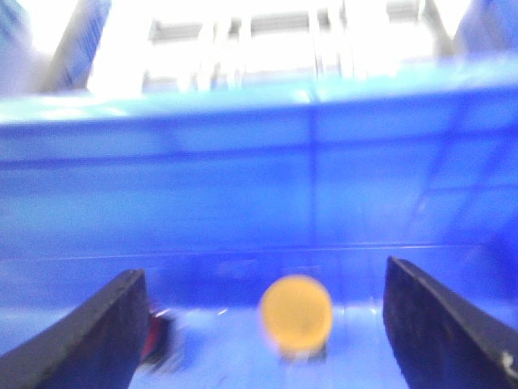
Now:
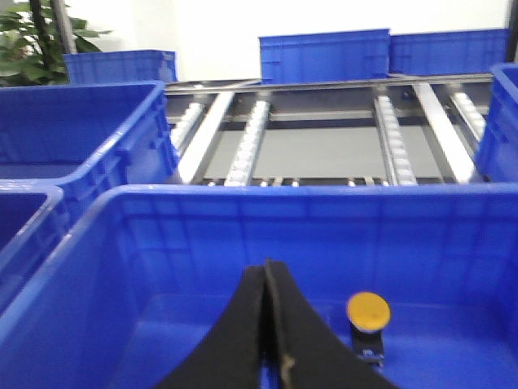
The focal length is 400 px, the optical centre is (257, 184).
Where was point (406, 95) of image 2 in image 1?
out of view
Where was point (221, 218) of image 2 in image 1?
[13, 164]
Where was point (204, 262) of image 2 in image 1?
[33, 223]
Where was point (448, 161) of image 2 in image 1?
out of view
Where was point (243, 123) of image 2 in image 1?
out of view
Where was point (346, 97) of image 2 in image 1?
out of view
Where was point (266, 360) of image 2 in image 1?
on the gripper
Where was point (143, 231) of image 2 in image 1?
out of view
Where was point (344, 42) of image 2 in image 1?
out of view
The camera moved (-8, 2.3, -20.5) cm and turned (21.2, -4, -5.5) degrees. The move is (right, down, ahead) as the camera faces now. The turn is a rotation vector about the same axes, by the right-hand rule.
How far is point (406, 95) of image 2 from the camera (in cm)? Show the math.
Same point in image 1: out of view, so can't triangulate
Estimated depth ≈ 101.5 cm
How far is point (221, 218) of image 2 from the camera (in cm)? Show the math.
Same point in image 1: (13, 164)
Lens distortion: small
Without the rotation = (13, 164) rotated by (-21.2, 4, 5.5) degrees = (37, 291)
Disparity in x = 37 - 221 = -184 px
Pixels from centre = 37 - 257 = -220 px
Depth = (focal length * move right - pixels from centre * move ahead) / disparity = (400 * (-8) - (-220) * (-20.5)) / (-184) = (-3200 - 4510) / (-184) = -7710 / (-184) = 41.9 cm
